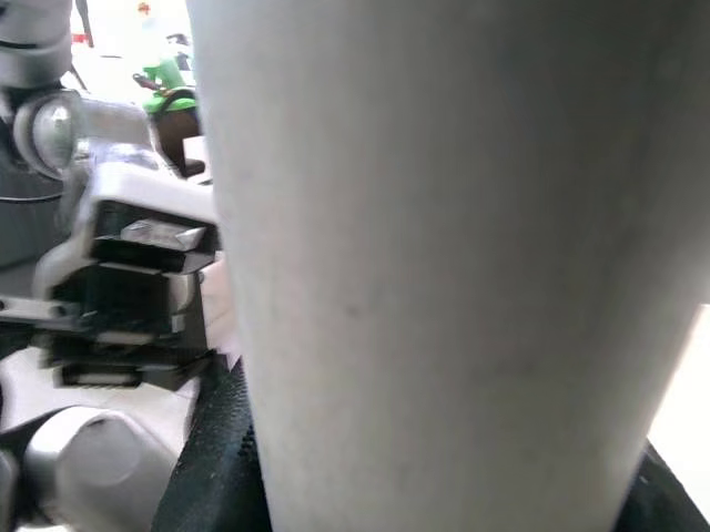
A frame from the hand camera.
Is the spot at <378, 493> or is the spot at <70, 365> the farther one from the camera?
the spot at <70, 365>
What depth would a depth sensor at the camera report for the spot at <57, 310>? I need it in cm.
18.9cm
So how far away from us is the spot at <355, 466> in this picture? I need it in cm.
5.8cm
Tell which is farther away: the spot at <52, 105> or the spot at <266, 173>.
the spot at <52, 105>
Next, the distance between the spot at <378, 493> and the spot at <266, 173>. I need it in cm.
4.3cm
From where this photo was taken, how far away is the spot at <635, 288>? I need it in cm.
5.0cm
